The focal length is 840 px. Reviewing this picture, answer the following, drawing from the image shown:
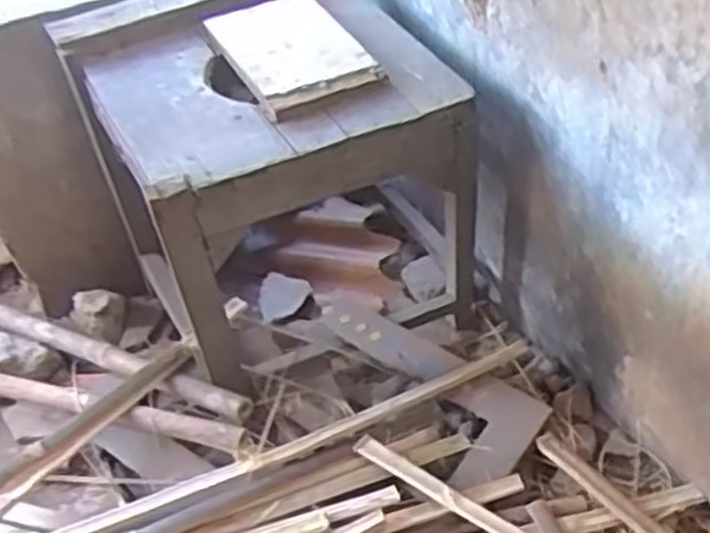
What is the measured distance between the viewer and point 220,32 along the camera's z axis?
3.999 ft

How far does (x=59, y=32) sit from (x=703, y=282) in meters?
0.886

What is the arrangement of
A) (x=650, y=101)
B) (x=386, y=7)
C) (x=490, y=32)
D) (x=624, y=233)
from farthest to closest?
(x=386, y=7), (x=490, y=32), (x=624, y=233), (x=650, y=101)

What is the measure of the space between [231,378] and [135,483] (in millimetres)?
191

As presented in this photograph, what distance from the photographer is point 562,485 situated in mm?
1101

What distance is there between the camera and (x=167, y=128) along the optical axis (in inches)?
43.75

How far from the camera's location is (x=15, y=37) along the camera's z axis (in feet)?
3.899

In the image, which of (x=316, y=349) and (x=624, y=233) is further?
(x=316, y=349)

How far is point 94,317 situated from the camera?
4.648ft

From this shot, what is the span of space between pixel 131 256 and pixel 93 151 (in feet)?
0.663

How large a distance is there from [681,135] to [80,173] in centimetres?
87.8

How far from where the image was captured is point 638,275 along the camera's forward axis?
3.285 feet

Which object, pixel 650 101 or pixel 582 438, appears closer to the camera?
pixel 650 101

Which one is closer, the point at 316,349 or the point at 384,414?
the point at 384,414

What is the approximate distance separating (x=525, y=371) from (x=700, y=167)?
0.488 meters

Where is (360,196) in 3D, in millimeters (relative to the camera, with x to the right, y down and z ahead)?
(13, -124, 1562)

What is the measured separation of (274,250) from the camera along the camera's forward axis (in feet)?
4.934

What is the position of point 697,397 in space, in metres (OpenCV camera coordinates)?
(0.420, 0.160, 0.991)

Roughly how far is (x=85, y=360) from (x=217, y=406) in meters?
0.250

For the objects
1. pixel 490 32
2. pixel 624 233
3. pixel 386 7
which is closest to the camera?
pixel 624 233

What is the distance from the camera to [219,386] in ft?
3.998

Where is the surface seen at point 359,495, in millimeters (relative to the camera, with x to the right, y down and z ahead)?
(6, 298, 1083)

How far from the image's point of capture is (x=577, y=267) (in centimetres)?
112.5
